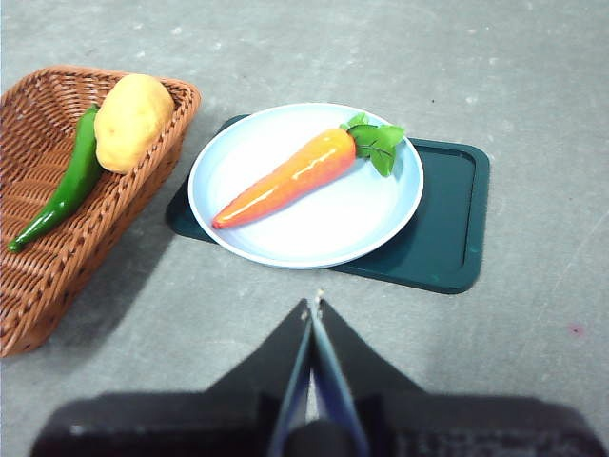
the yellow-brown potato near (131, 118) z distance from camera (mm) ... 355
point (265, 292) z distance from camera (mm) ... 328
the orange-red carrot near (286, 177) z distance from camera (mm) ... 353
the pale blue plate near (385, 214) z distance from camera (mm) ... 354
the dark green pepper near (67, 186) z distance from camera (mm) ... 362
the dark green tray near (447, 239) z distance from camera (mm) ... 343
